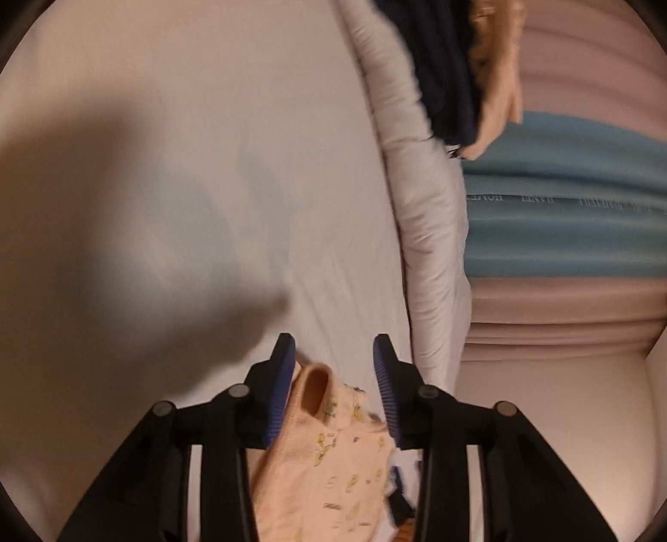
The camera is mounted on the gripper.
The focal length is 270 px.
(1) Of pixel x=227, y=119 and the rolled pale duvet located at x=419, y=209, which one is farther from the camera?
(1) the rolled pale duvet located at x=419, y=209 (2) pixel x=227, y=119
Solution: (1)
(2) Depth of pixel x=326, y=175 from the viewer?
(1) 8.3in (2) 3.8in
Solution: (1)
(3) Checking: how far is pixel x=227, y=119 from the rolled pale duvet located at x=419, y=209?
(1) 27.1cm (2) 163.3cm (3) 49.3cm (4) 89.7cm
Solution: (1)
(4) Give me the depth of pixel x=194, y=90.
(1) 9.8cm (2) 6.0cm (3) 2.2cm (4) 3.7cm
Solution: (1)
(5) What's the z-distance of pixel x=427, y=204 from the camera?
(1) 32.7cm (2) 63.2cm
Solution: (1)
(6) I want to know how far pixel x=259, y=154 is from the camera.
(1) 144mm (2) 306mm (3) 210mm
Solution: (1)
